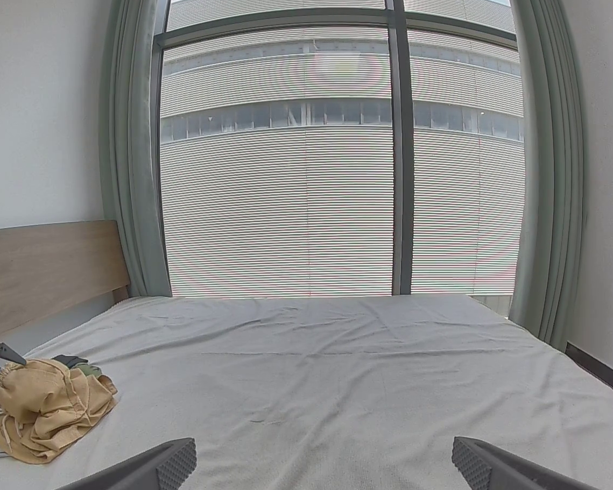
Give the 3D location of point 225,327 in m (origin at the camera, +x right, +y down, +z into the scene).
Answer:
(-0.313, 0.308, 1.017)

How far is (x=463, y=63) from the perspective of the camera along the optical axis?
141.5cm

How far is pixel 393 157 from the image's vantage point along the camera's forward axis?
59.71 inches

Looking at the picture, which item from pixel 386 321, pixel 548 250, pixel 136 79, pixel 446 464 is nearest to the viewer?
pixel 446 464

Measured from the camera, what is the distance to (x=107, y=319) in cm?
113.7

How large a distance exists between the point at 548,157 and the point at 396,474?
1.730 metres

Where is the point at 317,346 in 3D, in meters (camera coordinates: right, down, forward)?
(0.034, 0.313, 0.830)

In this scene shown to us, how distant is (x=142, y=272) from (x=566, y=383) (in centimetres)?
195.3

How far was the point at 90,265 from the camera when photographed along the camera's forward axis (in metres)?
1.259

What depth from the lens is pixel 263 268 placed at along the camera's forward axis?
161.7cm

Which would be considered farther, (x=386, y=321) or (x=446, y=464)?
(x=386, y=321)

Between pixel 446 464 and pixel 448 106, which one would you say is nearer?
pixel 446 464

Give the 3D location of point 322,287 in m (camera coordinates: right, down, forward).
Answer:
(0.091, 0.244, 1.612)

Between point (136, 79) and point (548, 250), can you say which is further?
point (136, 79)

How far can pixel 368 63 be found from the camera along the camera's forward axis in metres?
1.534

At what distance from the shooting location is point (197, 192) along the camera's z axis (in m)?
1.622

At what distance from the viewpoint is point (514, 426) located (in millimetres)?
378

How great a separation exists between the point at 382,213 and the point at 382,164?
280mm

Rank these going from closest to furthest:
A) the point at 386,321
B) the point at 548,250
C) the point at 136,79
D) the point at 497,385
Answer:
the point at 497,385 → the point at 386,321 → the point at 548,250 → the point at 136,79

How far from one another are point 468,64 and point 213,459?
6.946 ft

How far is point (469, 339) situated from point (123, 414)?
3.388 feet

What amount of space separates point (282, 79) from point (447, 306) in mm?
1532

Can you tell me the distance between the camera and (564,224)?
121.1cm
